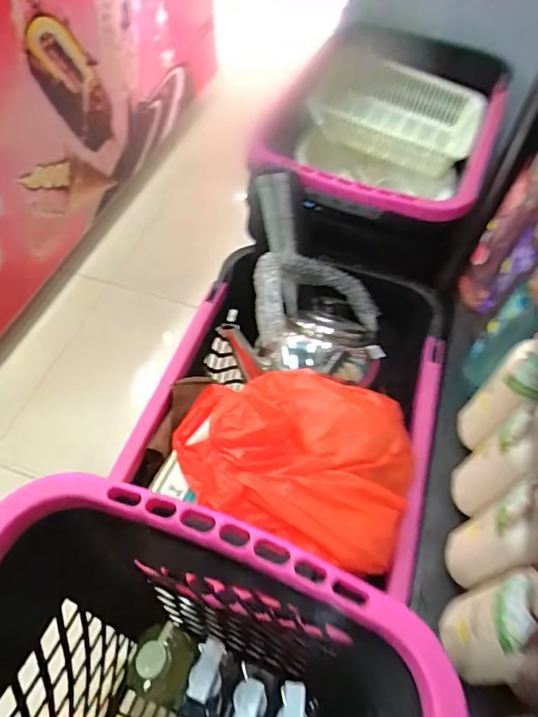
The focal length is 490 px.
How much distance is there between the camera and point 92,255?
1.511 metres

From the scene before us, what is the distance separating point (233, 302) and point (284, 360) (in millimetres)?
191

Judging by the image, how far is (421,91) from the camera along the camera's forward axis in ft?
3.212

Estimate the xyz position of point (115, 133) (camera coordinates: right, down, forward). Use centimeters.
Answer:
(-44.5, -65.2, 141.7)

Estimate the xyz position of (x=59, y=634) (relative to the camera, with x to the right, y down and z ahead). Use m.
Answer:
(-0.218, 0.288, 0.510)

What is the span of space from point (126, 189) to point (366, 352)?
116.0 cm

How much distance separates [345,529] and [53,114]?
3.811 ft

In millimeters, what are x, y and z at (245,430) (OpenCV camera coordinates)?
(-27, 84, 567)

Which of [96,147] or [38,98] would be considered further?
[96,147]

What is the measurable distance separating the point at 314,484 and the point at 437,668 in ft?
0.784

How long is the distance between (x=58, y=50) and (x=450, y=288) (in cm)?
101.2

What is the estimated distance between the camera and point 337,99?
98.7 centimetres

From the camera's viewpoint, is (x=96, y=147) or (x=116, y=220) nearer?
(x=96, y=147)

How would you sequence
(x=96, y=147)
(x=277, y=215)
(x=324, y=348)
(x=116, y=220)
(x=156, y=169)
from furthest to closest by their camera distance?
(x=156, y=169) → (x=116, y=220) → (x=96, y=147) → (x=277, y=215) → (x=324, y=348)

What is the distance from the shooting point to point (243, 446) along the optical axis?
0.563m

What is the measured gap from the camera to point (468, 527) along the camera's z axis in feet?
1.696

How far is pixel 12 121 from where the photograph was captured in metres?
1.074

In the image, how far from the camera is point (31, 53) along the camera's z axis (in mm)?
1051

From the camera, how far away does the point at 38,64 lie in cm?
108.2

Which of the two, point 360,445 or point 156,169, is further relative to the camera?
point 156,169

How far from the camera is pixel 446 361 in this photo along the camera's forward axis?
2.356ft

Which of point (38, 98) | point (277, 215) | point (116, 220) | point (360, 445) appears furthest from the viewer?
point (116, 220)

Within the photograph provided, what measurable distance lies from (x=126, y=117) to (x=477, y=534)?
140.6 cm
